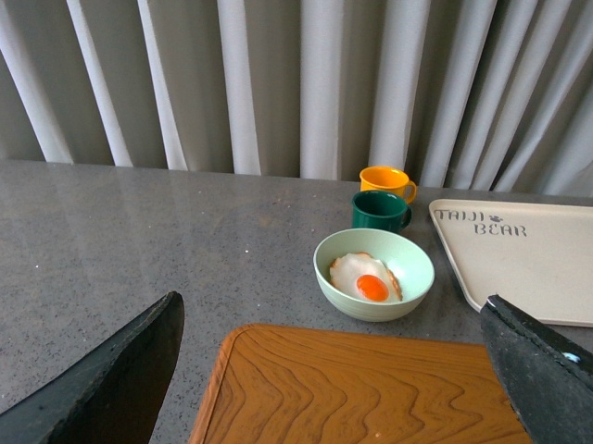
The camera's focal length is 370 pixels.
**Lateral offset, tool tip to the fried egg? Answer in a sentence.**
Measured sideways from the fingers, the position of the fried egg is 6.3 cm to the right.

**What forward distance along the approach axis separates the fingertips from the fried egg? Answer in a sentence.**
Measured along the approach axis, the fingertips are short of the fried egg by 26.0 cm.

